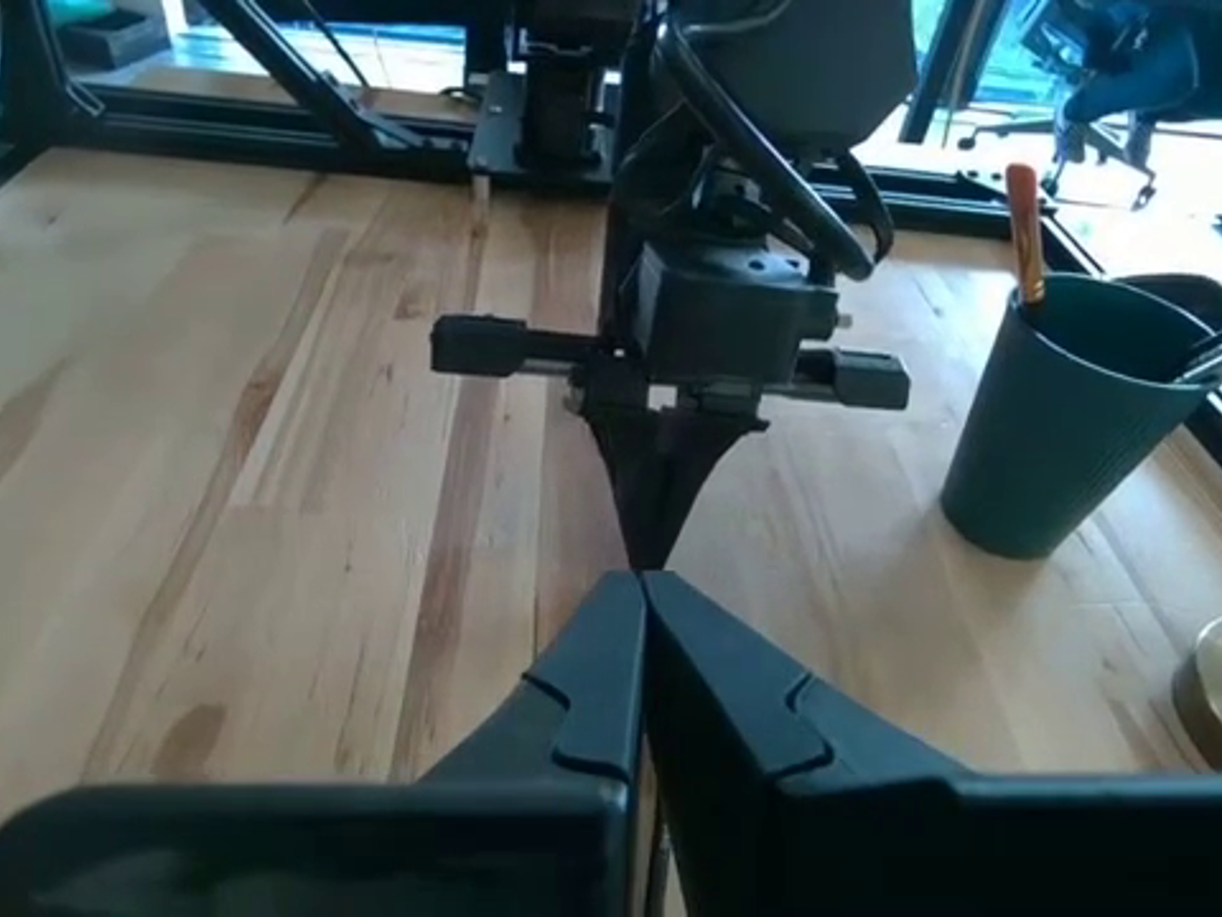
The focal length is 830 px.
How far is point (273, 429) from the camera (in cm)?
38.3
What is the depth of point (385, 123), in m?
0.592
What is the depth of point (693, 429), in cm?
30.9
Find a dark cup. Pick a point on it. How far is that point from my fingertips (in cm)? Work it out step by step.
Where the fingertips would meet: pixel (655, 599), depth ≈ 10.9 cm
Dark cup: pixel (1080, 406), depth ≈ 30.6 cm
Ahead = object depth - fingertip depth = 30.6 - 10.9 = 19.7 cm
Right of the fingertips ≈ 17.8 cm
Down from the fingertips ≈ -3.8 cm
Distance = sqrt(ahead^2 + right^2 + down^2) = sqrt(19.7^2 + 17.8^2 + (-3.8)^2) = 26.8 cm
